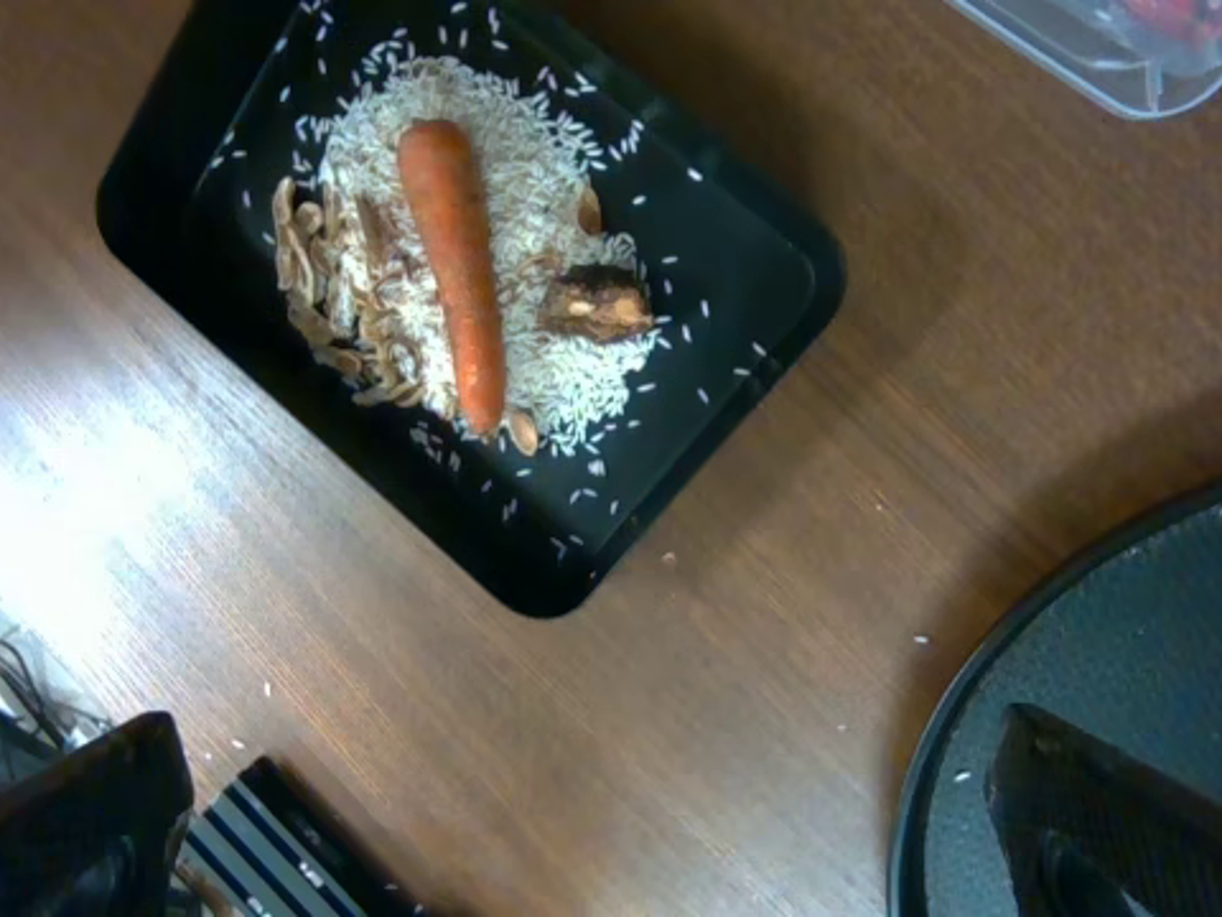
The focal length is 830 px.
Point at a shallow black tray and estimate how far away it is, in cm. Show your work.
Position in the image: (212, 143)
Endpoints: (292, 413), (605, 60)
Span in pixels = √((605 − 292)² + (413 − 60)²) = 472 px
Actual span ≈ 19.4 cm
Depth = focal length × actual span / span in pixels = 830 × 19.4 / 472 = 34.1 cm
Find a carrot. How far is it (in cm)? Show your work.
Position in the image: (436, 164)
Endpoints: (425, 119), (502, 418)
Span in pixels = √((502 − 425)² + (418 − 119)²) = 309 px
Actual span ≈ 12.0 cm
Depth = focal length × actual span / span in pixels = 830 × 12.0 / 309 = 32.2 cm
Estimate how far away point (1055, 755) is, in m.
0.083
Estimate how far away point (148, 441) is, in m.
0.411
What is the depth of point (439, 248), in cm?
32.5
